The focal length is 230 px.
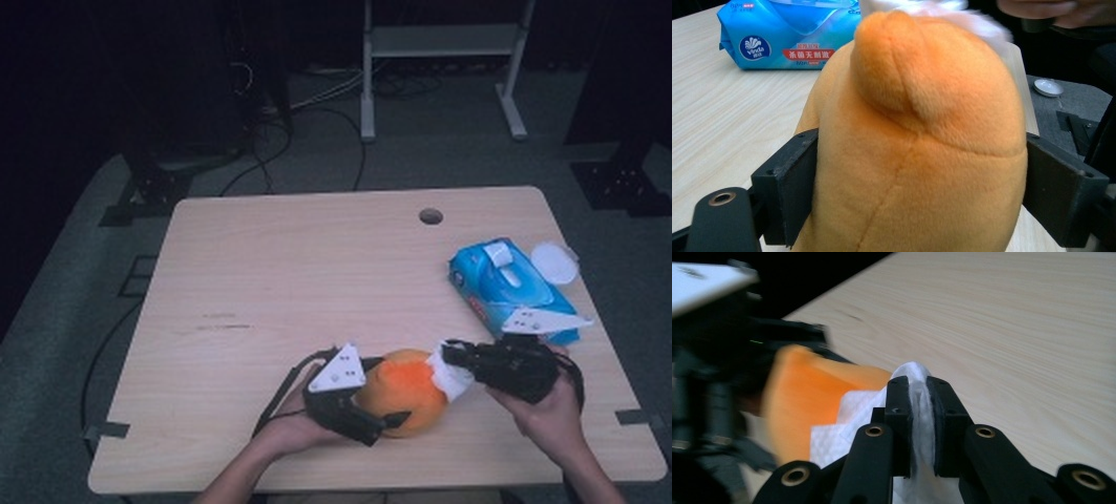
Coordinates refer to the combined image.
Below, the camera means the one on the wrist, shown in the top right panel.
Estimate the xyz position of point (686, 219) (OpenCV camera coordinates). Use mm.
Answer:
(-139, 62, 151)

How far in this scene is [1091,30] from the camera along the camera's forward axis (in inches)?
7.95

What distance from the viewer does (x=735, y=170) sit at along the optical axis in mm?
181

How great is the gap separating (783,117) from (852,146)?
195 mm

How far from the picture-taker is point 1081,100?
1.380m

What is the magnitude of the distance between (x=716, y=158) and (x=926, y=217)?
204 mm

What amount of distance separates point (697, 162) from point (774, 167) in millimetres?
177

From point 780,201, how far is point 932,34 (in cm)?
6.1

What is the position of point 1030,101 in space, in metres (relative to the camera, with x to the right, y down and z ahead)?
(0.161, -0.029, 0.266)

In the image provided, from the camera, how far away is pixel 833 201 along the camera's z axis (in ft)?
0.216

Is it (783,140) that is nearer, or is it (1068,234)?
(1068,234)

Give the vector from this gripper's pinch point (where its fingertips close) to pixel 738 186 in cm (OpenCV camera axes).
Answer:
(-12.7, 3.8, 5.7)

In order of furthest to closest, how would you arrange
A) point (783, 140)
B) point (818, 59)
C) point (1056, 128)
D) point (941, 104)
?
1. point (1056, 128)
2. point (818, 59)
3. point (783, 140)
4. point (941, 104)

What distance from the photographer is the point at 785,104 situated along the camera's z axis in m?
0.243

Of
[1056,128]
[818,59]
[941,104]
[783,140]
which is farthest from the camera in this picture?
[1056,128]

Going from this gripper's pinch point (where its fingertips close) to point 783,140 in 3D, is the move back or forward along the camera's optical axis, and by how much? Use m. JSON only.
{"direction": "forward", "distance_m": 0.092}

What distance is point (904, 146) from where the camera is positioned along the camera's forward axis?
0.058m

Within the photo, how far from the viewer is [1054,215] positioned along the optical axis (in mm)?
68

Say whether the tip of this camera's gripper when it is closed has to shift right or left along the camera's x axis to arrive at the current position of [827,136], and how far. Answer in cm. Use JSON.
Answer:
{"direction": "left", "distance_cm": 3.0}

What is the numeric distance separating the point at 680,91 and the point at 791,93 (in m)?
0.124

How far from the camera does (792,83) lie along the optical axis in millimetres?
272

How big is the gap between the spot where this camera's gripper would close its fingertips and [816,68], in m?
0.222

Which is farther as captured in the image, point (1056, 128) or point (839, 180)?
point (1056, 128)

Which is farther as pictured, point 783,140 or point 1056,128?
point 1056,128

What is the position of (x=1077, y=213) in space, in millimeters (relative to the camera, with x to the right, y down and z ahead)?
(51, 24, 63)

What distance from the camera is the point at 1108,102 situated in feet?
4.522

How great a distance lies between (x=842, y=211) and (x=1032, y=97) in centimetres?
159.5
